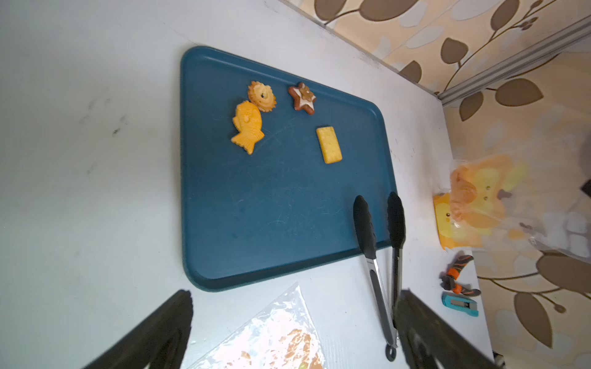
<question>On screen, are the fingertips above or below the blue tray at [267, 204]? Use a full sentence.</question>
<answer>In the camera image, the fingertips are below the blue tray at [267, 204].</answer>
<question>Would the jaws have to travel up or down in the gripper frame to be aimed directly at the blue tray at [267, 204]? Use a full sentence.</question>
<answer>In the end effector's frame, the vertical direction toward the blue tray at [267, 204] is down.</answer>
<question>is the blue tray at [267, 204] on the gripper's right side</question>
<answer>no</answer>
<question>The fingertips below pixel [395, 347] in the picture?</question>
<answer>No.</answer>
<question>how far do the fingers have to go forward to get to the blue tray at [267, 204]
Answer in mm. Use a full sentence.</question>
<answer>The forward distance from the fingertips along the gripper's axis to the blue tray at [267, 204] is 163 mm.</answer>
